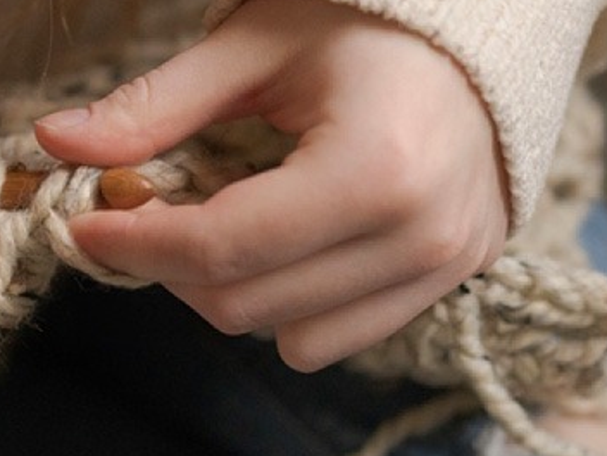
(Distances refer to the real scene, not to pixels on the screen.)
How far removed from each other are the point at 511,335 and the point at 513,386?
0.04m

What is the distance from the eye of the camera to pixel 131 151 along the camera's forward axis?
17.7 inches

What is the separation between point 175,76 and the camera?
0.46 meters

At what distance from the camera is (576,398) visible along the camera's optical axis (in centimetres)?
62

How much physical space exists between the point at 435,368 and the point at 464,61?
0.52ft

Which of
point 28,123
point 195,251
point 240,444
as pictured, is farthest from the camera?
point 240,444

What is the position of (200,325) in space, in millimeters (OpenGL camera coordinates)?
(-45, -42, -641)

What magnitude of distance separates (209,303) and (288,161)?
5 cm

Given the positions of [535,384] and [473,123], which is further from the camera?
[535,384]

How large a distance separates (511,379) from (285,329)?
0.13m

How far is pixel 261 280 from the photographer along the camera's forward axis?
0.45 m

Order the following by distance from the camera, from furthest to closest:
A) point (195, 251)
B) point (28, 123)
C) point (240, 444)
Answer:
point (240, 444) > point (28, 123) > point (195, 251)

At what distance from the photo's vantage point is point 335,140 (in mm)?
436

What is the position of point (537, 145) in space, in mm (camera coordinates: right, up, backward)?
(75, 27, -493)

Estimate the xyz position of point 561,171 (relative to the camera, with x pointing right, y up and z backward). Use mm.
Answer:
(107, 24, -639)

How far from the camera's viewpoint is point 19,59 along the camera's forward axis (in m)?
0.61

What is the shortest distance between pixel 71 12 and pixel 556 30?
0.66 feet

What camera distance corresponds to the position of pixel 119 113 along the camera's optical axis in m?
0.45

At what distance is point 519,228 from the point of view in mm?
524

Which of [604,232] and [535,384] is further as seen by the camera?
[604,232]

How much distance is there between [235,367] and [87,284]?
0.09 m

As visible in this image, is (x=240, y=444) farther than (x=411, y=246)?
Yes

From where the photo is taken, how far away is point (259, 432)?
0.63 metres
